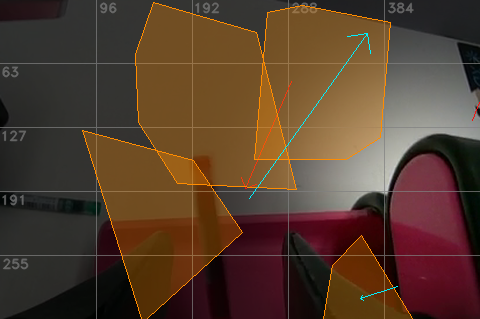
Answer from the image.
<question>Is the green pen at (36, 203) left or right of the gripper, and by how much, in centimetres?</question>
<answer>14.2 cm left.</answer>
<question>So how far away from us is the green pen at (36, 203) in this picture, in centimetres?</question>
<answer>About 32.1 cm.</answer>
